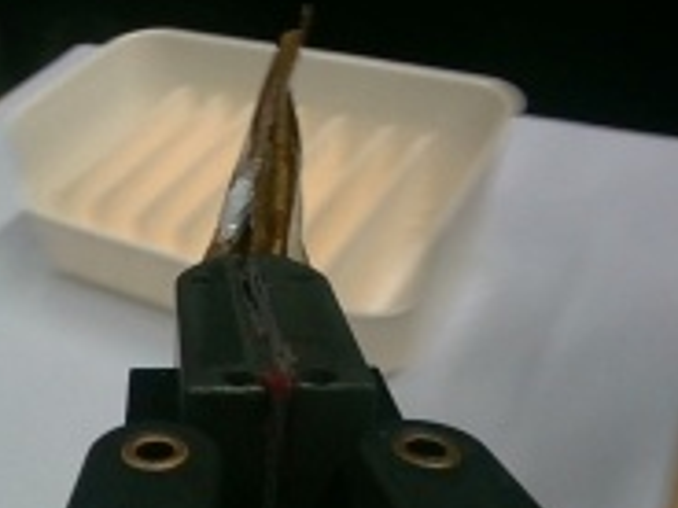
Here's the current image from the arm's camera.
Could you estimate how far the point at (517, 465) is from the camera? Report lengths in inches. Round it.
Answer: 14
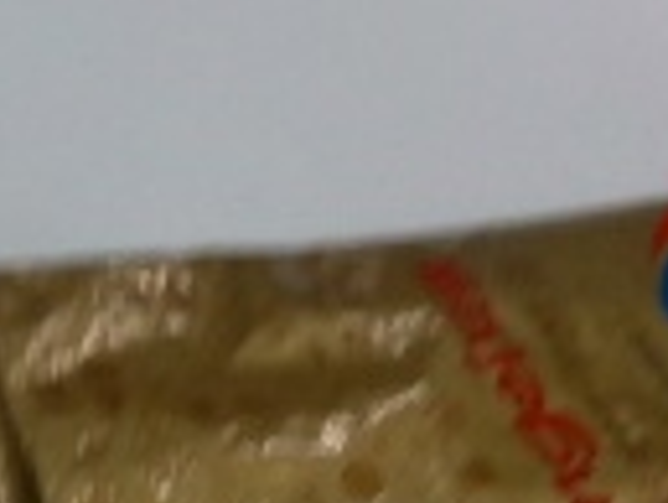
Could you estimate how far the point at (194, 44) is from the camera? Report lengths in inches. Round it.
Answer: 11
